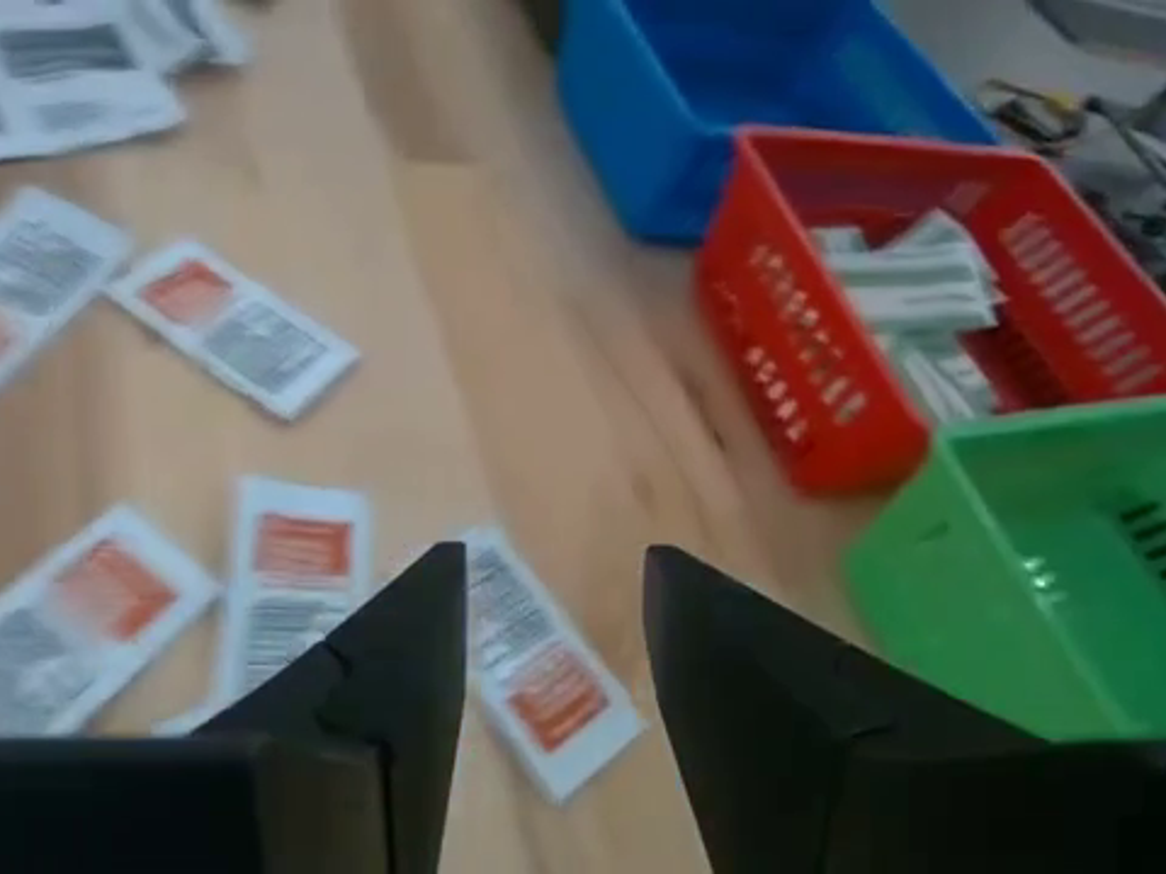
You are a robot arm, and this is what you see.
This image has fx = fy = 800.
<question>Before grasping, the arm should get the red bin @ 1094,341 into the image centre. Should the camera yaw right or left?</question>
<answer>Right.</answer>
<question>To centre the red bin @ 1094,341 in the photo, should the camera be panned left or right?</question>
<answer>Right.</answer>
